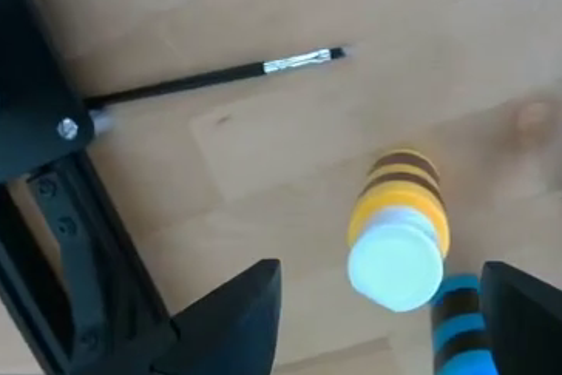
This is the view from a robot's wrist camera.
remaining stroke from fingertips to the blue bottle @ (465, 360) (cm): 5.4
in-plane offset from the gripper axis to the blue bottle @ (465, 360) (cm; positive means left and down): (-3.8, 6.3)
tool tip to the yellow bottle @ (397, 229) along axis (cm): 3.3
